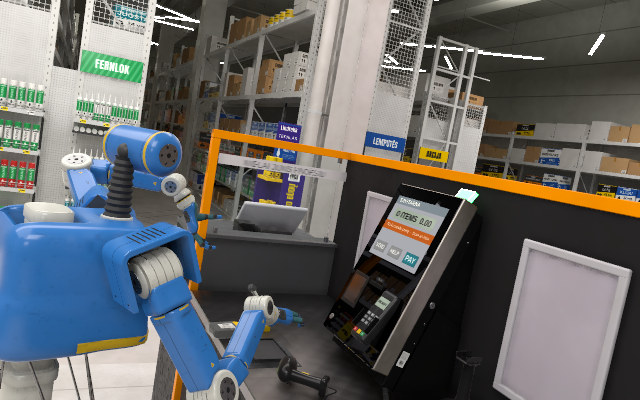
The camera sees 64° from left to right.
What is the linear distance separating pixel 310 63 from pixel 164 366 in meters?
4.77

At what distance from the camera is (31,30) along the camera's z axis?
5.30m

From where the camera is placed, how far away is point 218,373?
3.963 feet

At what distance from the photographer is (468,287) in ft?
5.65

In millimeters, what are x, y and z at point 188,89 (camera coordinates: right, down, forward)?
(-3623, -3044, 14152)

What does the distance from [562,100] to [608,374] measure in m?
14.17

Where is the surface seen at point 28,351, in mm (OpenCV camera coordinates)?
(-627, 326, 1105)

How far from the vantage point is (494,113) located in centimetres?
1602.0

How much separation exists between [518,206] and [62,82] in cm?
532.1

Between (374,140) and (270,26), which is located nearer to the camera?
(374,140)

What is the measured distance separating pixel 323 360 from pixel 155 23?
24.35m

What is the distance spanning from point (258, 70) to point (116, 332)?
25.876 ft

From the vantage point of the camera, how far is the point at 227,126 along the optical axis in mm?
10203

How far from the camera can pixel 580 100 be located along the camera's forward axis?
13307 mm

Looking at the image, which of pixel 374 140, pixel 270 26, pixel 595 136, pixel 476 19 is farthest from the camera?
pixel 476 19

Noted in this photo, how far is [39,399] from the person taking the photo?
1.21 metres

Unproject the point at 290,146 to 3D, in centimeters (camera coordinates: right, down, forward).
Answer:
(-13.9, -25.1, 241.2)

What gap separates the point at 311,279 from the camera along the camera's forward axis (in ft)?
8.46

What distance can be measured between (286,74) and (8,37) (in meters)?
3.45

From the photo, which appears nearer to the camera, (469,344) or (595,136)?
(469,344)

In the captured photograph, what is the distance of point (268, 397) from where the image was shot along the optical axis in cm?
147.8

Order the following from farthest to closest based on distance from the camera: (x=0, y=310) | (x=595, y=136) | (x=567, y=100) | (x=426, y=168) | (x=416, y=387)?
(x=567, y=100), (x=595, y=136), (x=426, y=168), (x=416, y=387), (x=0, y=310)

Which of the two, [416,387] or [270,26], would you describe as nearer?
[416,387]
